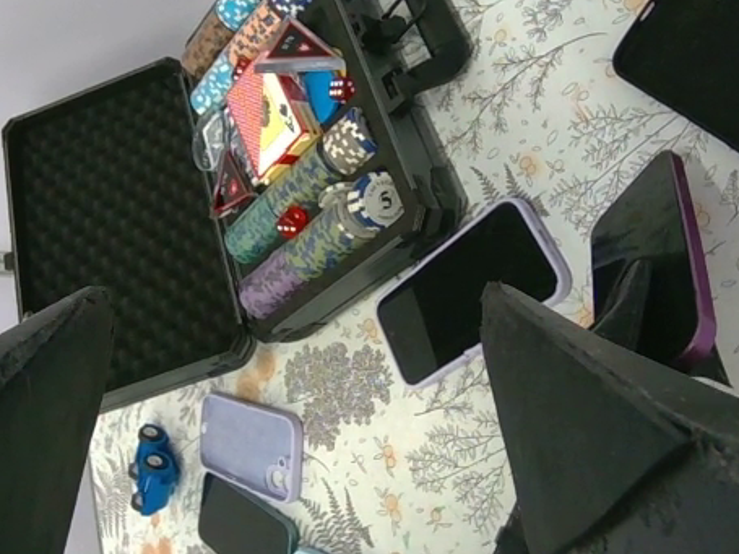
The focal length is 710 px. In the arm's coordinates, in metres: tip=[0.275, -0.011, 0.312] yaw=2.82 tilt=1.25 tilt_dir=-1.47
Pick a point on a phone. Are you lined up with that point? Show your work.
Phone: pixel (501, 249)
Spot straight below the gripper: (705, 308)
Gap right in the image ~ -0.155 m
Gap up in the image ~ 0.043 m
Image right, in the arm's axes = (cos(yaw), sin(yaw)) = (cos(2.82), sin(2.82)) = (-0.949, 0.316)
Image up, in the arm's axes = (-sin(yaw), cos(yaw)) = (-0.316, -0.949)
Move = gap right * image right + gap up * image up = -0.155 * (-0.949, 0.316) + 0.043 * (-0.316, -0.949) = (0.134, -0.090) m
Goal = tip + move = (0.275, -0.011) + (0.134, -0.090) = (0.409, -0.101) m
Distance to move = sqrt(0.134**2 + (-0.090)**2) = 0.161 m
Lined up (within 0.02 m)? 0.161 >= 0.02, so no
